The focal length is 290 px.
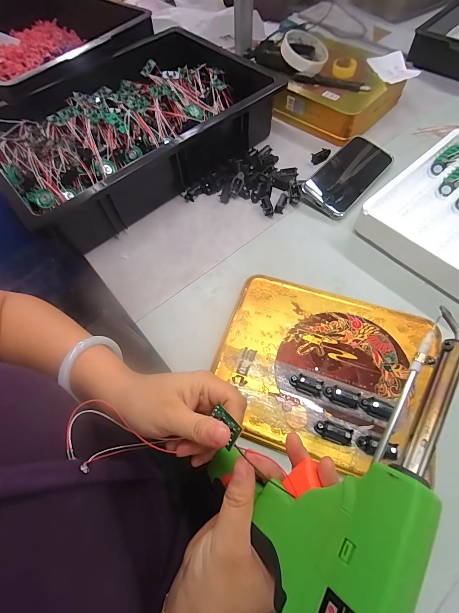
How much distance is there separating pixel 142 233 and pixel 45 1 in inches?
29.98

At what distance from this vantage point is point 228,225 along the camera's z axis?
456 mm

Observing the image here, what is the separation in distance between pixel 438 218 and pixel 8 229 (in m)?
0.885

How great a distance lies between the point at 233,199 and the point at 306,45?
337 mm

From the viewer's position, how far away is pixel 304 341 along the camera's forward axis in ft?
1.134

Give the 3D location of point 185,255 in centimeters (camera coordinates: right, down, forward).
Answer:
(-6.4, -7.4, 43.1)

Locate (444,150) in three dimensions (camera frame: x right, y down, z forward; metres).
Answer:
(0.336, -0.243, 0.460)

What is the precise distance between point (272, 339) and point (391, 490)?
219mm

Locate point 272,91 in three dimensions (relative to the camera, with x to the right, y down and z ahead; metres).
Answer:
(0.066, -0.330, 0.453)

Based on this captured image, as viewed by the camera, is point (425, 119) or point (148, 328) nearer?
point (148, 328)

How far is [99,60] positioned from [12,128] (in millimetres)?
211

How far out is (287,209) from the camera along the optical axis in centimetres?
46.3

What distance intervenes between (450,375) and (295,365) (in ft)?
0.587

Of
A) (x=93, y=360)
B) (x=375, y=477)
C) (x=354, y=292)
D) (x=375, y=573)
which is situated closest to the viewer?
(x=375, y=573)

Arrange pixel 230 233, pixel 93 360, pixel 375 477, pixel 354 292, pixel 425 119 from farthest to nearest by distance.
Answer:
pixel 425 119, pixel 230 233, pixel 354 292, pixel 93 360, pixel 375 477

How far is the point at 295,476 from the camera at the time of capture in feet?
0.614

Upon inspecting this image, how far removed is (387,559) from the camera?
0.125 metres

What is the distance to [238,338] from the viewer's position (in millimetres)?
354

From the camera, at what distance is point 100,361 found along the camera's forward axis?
26.0 centimetres

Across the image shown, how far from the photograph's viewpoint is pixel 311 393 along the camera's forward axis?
317 millimetres

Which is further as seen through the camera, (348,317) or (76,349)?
(348,317)

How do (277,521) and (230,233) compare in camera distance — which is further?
(230,233)

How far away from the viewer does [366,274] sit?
403mm
